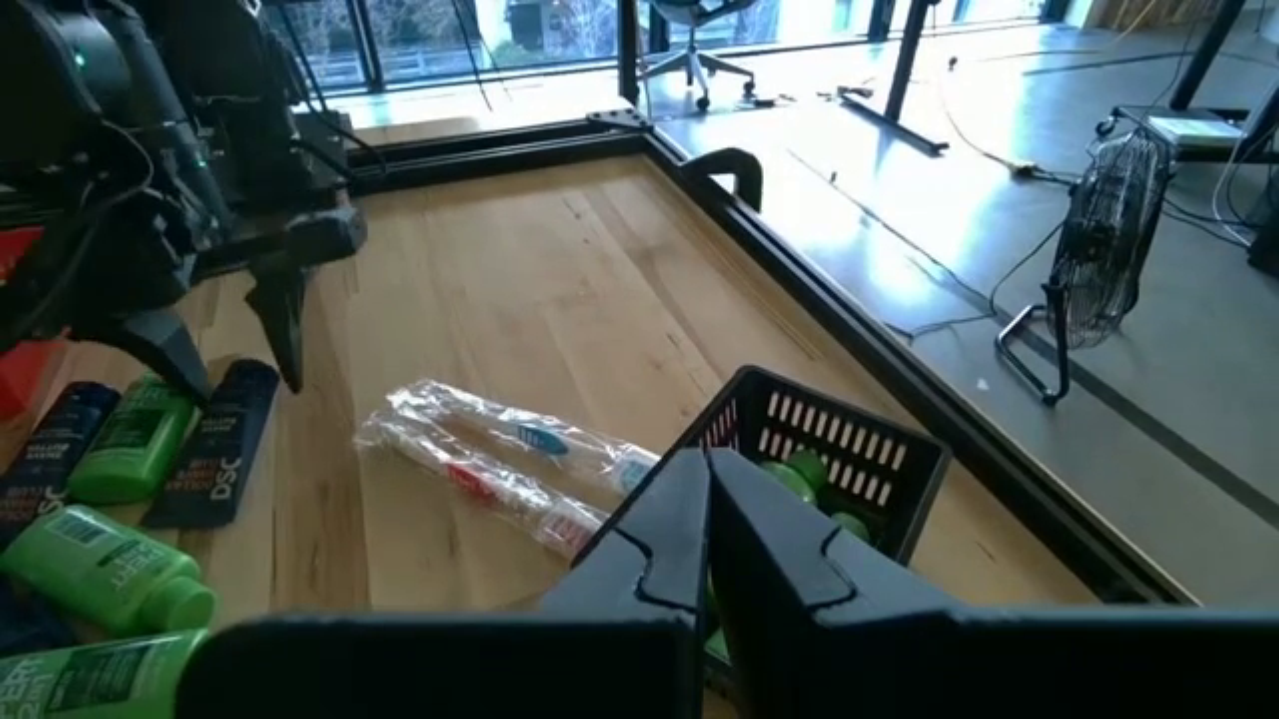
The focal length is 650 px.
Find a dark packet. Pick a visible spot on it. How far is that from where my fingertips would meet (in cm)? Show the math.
Where the fingertips would meet: pixel (716, 468), depth ≈ 10.9 cm
Dark packet: pixel (196, 502), depth ≈ 33.0 cm
Forward = object depth - fingertip depth = 33.0 - 10.9 = 22.1 cm
Right of the fingertips ≈ -24.6 cm
Down from the fingertips ≈ 5.6 cm
Distance = √(forward² + right² + down²) = √(22.1² + (-24.6)² + 5.6²) = 33.5 cm
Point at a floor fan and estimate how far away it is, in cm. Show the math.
Position in the image: (1116, 192)
Edges: (1033, 386), (1156, 140)
Size in the image = √((1156 - 1033)² + (386 - 140)²) = 275 px
Real size ≈ 65.2 cm
Distance from the camera = focal length · real size / size in the image = 650 · 65.2 / 275 = 154.1 cm
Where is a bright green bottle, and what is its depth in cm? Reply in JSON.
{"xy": [112, 576], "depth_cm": 27.7}
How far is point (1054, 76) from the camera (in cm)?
376.0
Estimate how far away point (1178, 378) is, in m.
1.748
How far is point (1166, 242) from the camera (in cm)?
232.3
